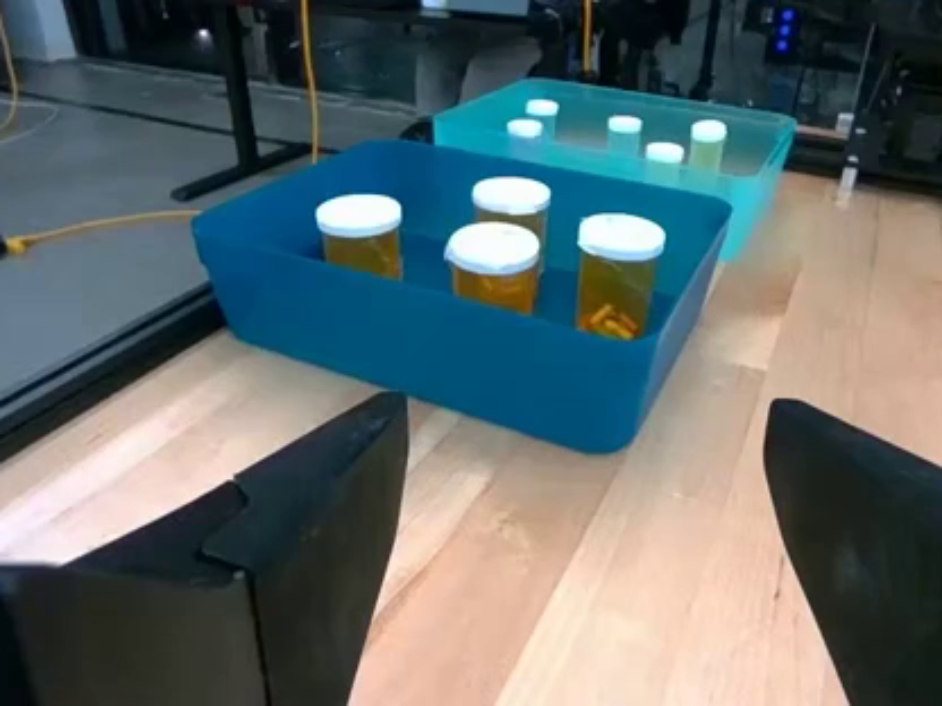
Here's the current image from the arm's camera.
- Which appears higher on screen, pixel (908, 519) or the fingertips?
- the fingertips
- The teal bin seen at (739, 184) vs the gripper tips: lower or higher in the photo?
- higher
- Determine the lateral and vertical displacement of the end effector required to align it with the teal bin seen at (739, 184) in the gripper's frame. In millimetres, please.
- right by 130 mm and down by 33 mm
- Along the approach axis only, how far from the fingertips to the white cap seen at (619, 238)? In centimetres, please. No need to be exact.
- 27 cm
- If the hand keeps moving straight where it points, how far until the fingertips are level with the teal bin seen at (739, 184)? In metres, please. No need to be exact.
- 0.38 m
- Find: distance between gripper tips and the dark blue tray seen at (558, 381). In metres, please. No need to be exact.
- 0.21 m
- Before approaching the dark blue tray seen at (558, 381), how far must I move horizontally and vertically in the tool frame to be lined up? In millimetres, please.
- right by 4 mm and down by 84 mm
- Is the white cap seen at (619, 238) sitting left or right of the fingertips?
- right
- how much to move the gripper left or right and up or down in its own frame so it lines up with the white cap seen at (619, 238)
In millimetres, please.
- right by 39 mm and down by 42 mm
